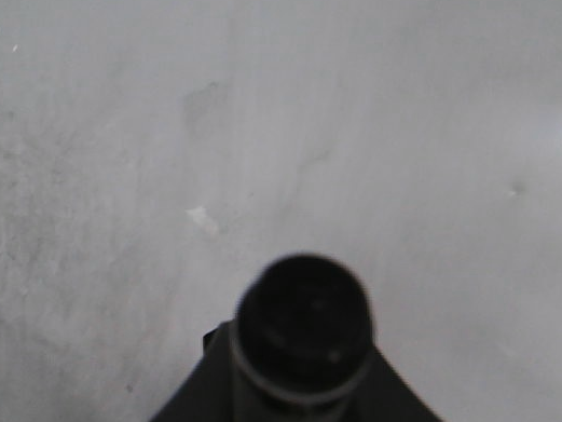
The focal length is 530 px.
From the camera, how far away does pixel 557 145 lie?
16.9cm

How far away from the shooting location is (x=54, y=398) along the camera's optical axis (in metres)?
0.202

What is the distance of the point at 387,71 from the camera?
19.3cm

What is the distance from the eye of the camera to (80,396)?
199mm

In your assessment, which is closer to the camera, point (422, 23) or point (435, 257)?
point (435, 257)

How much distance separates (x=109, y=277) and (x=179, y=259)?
3.1cm

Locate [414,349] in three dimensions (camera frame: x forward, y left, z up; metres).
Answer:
(0.167, -0.042, -0.044)

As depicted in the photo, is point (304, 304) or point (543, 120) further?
point (543, 120)

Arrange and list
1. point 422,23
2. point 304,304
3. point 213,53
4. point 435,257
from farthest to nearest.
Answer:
point 213,53 → point 422,23 → point 435,257 → point 304,304

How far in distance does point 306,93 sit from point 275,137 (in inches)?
0.81

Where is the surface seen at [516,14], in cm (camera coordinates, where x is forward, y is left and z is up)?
(18.4, -8.1, 6.8)

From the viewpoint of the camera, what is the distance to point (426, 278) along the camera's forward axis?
171mm

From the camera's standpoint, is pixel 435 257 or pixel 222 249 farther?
pixel 222 249

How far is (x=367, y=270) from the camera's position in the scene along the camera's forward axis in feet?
0.583

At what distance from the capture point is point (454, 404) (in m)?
0.159

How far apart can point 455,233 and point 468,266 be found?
1.1 centimetres

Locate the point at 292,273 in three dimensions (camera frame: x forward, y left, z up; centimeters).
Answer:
(6.4, -0.1, -0.8)

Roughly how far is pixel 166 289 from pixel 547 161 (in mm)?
139

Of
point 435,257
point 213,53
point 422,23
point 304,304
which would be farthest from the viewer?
point 213,53

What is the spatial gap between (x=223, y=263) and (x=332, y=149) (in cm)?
5.8

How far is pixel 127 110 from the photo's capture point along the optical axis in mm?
225

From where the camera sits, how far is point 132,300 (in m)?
0.203

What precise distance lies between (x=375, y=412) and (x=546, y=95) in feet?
0.460
